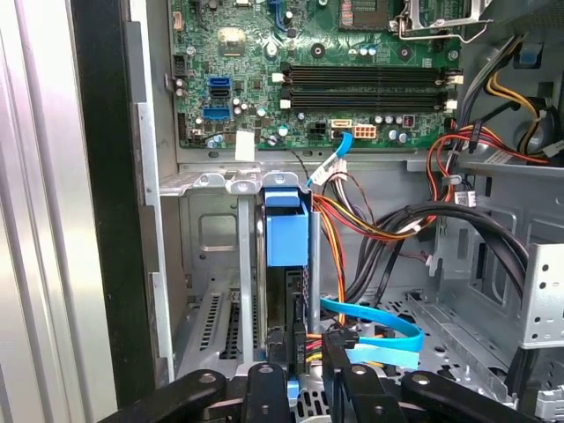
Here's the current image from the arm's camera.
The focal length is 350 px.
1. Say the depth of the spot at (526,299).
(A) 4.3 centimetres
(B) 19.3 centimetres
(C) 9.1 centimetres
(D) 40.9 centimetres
(B) 19.3 centimetres
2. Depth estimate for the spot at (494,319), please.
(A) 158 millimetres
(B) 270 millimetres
(B) 270 millimetres
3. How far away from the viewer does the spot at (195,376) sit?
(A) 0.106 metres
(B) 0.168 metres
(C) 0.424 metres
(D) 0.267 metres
(A) 0.106 metres
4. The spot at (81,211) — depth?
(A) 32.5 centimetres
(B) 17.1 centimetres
(A) 32.5 centimetres
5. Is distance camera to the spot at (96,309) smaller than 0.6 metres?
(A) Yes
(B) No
(A) Yes
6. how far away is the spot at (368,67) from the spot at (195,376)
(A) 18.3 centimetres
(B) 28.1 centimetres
(B) 28.1 centimetres
